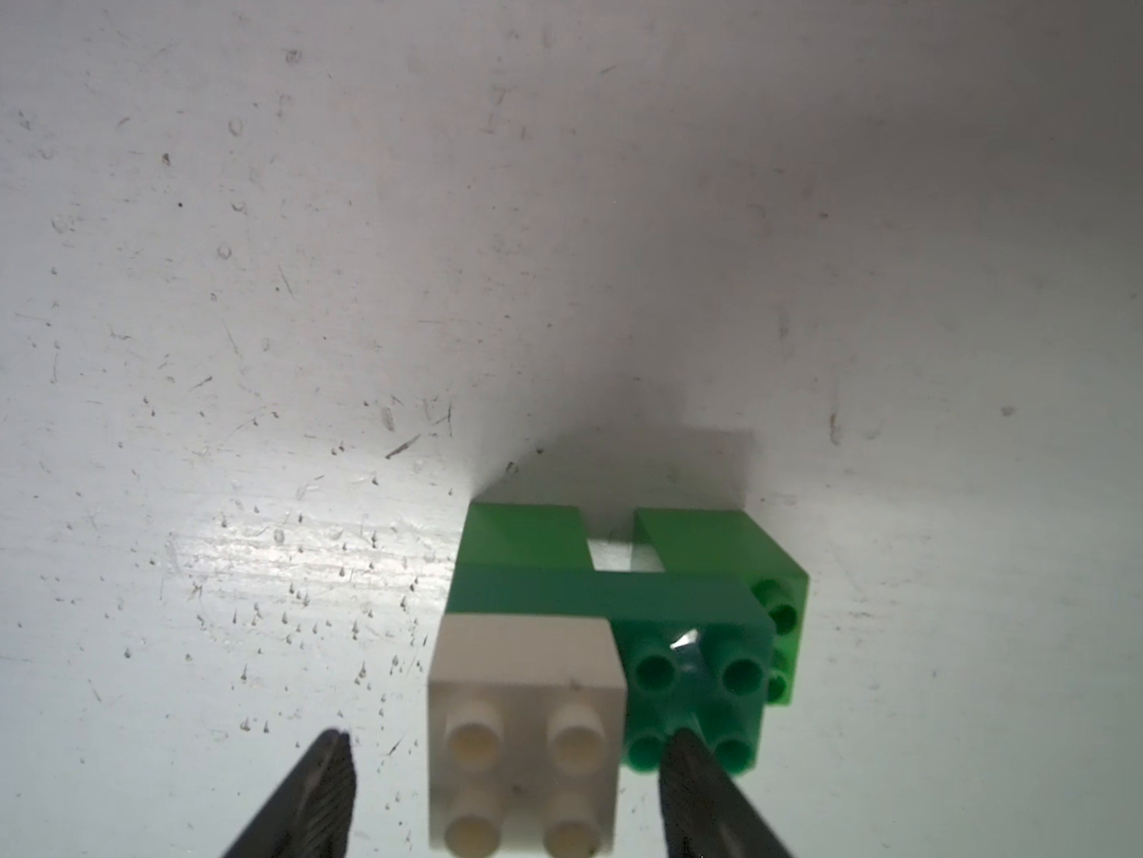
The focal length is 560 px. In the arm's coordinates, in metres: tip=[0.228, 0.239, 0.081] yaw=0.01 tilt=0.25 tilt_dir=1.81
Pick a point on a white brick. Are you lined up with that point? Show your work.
White brick: pixel (524, 750)
Spot straight below the gripper: (510, 759)
Error right in the picture: about 0.003 m
Error up in the picture: about 0.006 m
Picture right, in the arm's axes = (cos(yaw), sin(yaw)) = (cos(0.01), sin(0.01)) = (1.000, 0.010)
Picture up, in the arm's axes = (-sin(yaw), cos(yaw)) = (-0.010, 1.000)
Move = error right * picture right + error up * picture up = 0.003 * (1.000, 0.010) + 0.006 * (-0.010, 1.000) = (0.003, 0.006) m
New position = tip + move = (0.228, 0.239) + (0.003, 0.006) = (0.231, 0.245) m
Distance to move = sqrt(0.003^2 + 0.006^2) = 0.007 m
Lined up (within 0.02 m)? 0.007 < 0.02, so yes
